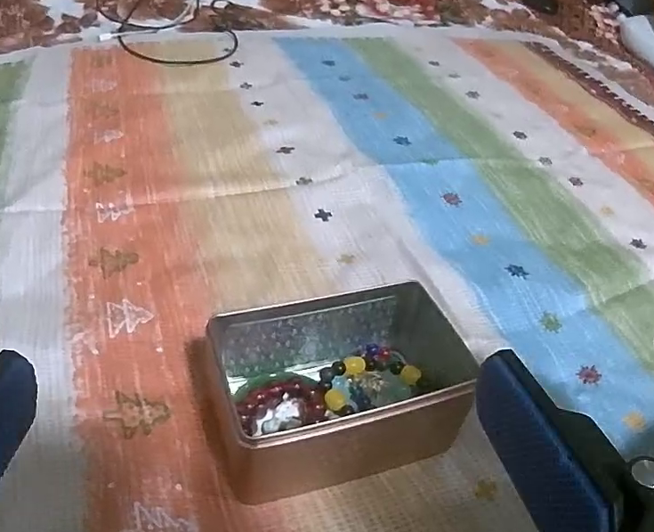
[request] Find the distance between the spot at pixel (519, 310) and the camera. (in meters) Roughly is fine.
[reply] 0.43 m
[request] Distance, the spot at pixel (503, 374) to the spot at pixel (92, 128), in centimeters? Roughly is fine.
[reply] 57 cm
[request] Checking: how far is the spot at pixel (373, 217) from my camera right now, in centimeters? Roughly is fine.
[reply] 50 cm
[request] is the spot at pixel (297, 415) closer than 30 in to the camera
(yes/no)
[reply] Yes
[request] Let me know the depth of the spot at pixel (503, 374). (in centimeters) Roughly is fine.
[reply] 11 cm
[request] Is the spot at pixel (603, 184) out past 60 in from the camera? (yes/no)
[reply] No
